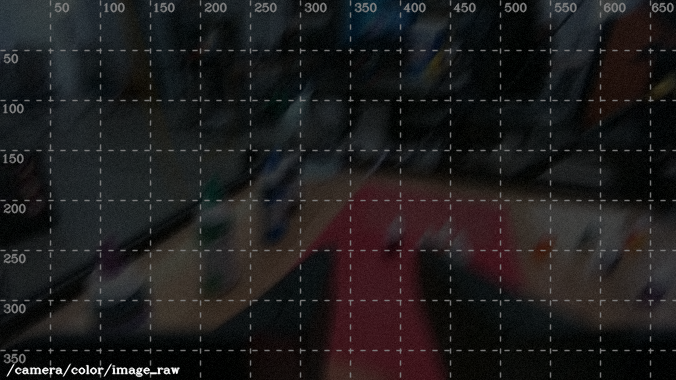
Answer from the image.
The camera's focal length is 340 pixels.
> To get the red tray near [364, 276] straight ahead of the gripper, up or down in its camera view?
down
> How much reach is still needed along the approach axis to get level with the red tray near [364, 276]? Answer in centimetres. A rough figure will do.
24 cm
